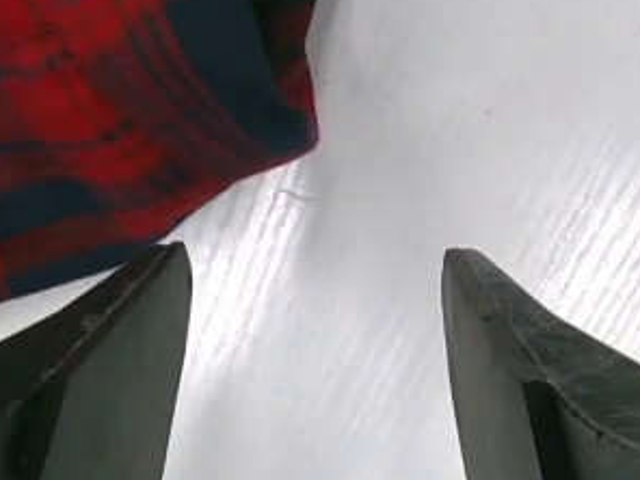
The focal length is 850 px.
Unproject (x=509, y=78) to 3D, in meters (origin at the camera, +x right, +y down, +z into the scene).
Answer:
(0.048, -0.041, 0.213)

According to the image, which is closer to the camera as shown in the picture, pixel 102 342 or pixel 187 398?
pixel 102 342

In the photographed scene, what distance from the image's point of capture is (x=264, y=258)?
0.758ft

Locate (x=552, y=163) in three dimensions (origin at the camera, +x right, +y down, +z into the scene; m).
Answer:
(0.060, -0.020, 0.217)

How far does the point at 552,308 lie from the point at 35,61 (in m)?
0.142

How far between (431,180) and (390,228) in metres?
0.017

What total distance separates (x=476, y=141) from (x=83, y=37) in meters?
0.103

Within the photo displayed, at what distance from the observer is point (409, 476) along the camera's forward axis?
9.45 inches

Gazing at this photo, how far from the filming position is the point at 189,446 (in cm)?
24.5

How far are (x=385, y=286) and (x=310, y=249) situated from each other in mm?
23

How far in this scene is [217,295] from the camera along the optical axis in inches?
9.24

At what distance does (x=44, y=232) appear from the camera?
22.0 cm

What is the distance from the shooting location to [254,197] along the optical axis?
227 millimetres

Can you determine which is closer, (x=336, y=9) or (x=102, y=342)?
(x=102, y=342)

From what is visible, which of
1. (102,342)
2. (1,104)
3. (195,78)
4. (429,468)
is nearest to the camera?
(102,342)

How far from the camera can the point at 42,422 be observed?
0.081m

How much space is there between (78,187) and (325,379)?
3.30 inches

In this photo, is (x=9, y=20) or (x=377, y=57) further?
(x=377, y=57)

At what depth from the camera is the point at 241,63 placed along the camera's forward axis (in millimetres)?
159

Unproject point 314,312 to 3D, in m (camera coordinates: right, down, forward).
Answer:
(-0.002, 0.019, 0.233)

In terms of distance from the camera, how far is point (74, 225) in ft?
0.714

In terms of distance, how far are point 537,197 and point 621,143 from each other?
0.083 ft

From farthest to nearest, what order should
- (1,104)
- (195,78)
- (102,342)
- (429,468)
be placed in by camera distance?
(429,468) → (1,104) → (195,78) → (102,342)
